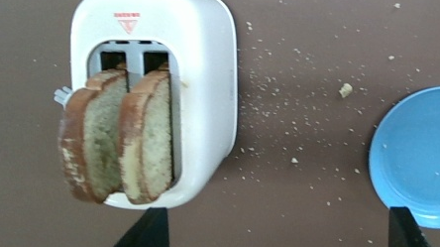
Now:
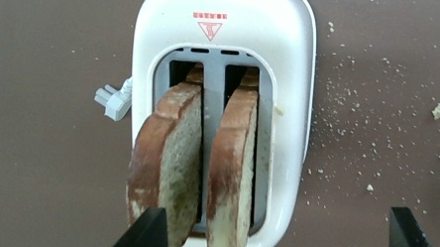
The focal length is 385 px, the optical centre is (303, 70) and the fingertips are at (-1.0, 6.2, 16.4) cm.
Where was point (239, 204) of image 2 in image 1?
[146, 148]
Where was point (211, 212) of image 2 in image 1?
[121, 151]
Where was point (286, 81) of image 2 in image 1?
[189, 61]
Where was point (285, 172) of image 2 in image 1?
[196, 133]
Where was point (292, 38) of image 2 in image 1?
[192, 27]
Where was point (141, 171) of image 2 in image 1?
[69, 125]
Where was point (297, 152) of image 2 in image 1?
[208, 119]
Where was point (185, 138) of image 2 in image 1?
[110, 107]
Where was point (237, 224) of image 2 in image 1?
[144, 163]
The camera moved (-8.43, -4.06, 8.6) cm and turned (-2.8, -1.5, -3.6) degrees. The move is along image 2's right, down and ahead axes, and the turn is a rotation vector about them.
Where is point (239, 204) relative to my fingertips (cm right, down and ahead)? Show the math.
Same point in image 1: (146, 148)
Lens distortion: small
Corrected for the turn = (146, 148) rotated by (2.8, 1.5, 3.6) degrees = (155, 118)
Shift in y = 118 - 204 = -86 px
Pixels from centre = 118 - 70 = 48 px
Depth = (focal length · move down - pixels from centre · move ahead) / shift = (385 · (-4.06) - 48 · 8.6) / (-86) = (-1563.1 - 412.8) / (-86) = -1975.9 / (-86) = 23.0 cm
Right of the camera = (x - centre x) · depth / focal length = (239 - 303) · 23.0 / 385 = -3.8 cm
Down from the camera = (y - centre y) · depth / focal length = (204 - 70) · 23.0 / 385 = 8.0 cm
Offset = (right, down, depth) - fingertips = (-3.8, 8.0, 23.0) - (-1.0, 6.2, 16.4) = (-2.8, 1.8, 6.6) cm
Would the fingertips close on that exact spot? no
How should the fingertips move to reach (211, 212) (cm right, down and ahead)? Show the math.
Same point in image 1: (121, 151)
Lens distortion: small
Corrected for the turn = (121, 151) rotated by (2.8, 1.5, 3.6) degrees = (131, 120)
Shift in y = 120 - 212 = -92 px
Pixels from centre = 120 - 70 = 50 px
Depth = (focal length · move down - pixels from centre · move ahead) / shift = (385 · (-4.06) - 50 · 8.6) / (-92) = (-1563.1 - 430) / (-92) = -1993.1 / (-92) = 21.7 cm
Right of the camera = (x - centre x) · depth / focal length = (211 - 303) · 21.7 / 385 = -5.2 cm
Down from the camera = (y - centre y) · depth / focal length = (212 - 70) · 21.7 / 385 = 8.0 cm
Offset = (right, down, depth) - fingertips = (-5.2, 8.0, 21.7) - (-1.0, 6.2, 16.4) = (-4.2, 1.8, 5.3) cm
Would the fingertips close on that exact spot? no
